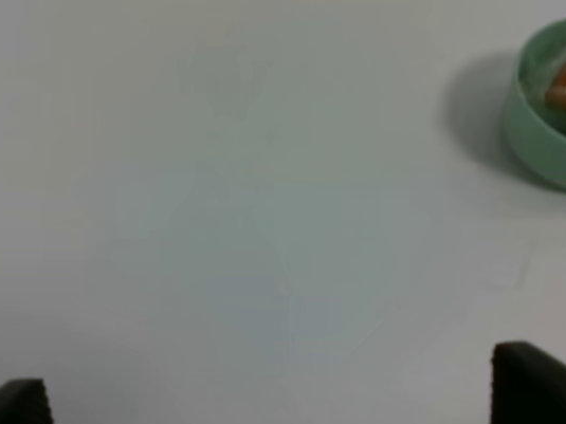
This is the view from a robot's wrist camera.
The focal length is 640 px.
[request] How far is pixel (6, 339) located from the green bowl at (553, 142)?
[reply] ~342 millimetres.
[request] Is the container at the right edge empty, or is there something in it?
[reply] It has something in it.
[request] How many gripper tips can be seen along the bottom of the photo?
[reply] Two gripper tips
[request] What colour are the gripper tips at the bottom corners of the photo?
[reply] Black
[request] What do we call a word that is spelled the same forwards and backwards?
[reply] It is called a palindrome.
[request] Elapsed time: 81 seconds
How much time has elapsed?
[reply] 81 seconds have elapsed.
